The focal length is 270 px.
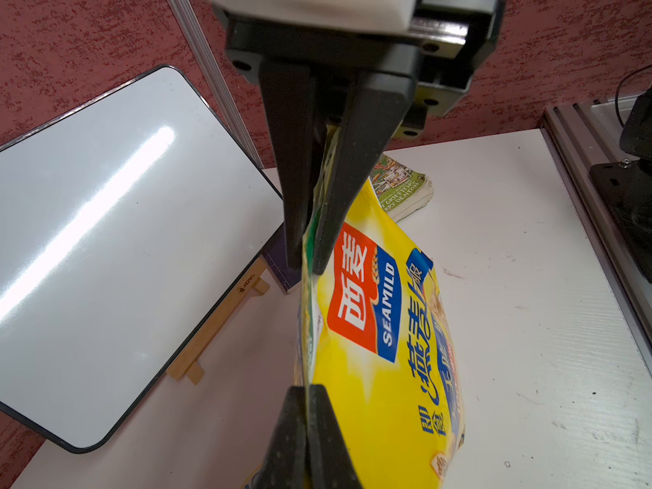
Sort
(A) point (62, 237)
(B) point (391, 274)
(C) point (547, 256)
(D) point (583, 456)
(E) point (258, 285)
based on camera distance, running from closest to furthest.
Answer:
(B) point (391, 274)
(D) point (583, 456)
(A) point (62, 237)
(C) point (547, 256)
(E) point (258, 285)

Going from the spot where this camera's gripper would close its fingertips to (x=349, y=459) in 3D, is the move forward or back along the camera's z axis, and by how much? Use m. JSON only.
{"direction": "back", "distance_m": 0.031}

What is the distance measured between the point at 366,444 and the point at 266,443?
0.762 ft

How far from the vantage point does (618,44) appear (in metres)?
0.507

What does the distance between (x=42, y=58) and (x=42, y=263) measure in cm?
32.6

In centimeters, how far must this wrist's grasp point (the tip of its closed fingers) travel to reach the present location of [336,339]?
4.8

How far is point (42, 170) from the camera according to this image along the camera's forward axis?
0.296 metres

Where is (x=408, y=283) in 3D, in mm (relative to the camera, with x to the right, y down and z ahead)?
(62, 28, 215)

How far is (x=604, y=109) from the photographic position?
541 mm

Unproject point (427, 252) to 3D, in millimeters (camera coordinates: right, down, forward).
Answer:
(151, 12, 426)

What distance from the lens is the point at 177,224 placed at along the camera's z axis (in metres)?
0.381

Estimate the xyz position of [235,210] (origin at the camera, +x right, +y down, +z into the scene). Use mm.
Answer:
(-149, -52, 440)

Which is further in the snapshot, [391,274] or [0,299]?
[0,299]

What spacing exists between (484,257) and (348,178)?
35.4 centimetres

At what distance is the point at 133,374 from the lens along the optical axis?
1.068ft

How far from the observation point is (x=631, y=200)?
354mm

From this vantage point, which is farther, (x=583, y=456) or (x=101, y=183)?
(x=101, y=183)

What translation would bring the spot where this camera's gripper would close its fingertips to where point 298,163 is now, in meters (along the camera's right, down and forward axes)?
(-0.005, -0.081, 0.016)

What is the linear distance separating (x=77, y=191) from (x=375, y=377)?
0.390 m

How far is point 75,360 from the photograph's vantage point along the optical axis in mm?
293

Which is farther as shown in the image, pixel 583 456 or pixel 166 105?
pixel 166 105

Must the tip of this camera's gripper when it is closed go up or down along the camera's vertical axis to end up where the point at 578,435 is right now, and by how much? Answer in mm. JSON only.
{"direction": "down", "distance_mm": 103}

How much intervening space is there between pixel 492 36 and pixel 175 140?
41.6 cm

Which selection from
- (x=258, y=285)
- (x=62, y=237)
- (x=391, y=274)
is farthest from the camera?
(x=258, y=285)

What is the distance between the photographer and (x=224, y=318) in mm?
388

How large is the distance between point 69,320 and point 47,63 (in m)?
0.385

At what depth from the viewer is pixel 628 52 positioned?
513 mm
